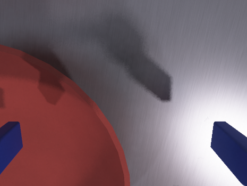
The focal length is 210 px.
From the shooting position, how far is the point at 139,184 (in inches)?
6.21

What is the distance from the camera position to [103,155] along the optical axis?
0.127 metres

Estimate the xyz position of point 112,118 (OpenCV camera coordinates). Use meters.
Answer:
(-0.008, 0.017, 0.144)

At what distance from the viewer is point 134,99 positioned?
0.465ft

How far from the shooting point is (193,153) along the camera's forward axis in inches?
6.04

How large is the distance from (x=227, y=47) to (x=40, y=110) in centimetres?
12.9

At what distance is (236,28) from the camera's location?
13.4 centimetres

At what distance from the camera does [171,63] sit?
137 mm

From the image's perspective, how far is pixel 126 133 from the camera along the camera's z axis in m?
0.148

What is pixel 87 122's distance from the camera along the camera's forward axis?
12.2 centimetres

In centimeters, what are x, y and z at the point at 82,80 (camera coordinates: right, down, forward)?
(-2.8, -0.8, 13.7)

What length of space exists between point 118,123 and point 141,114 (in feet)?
0.056

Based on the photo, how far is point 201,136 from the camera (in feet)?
0.494

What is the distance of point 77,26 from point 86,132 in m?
0.066

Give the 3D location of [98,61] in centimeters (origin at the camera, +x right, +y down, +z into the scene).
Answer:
(-1.6, -2.1, 13.5)
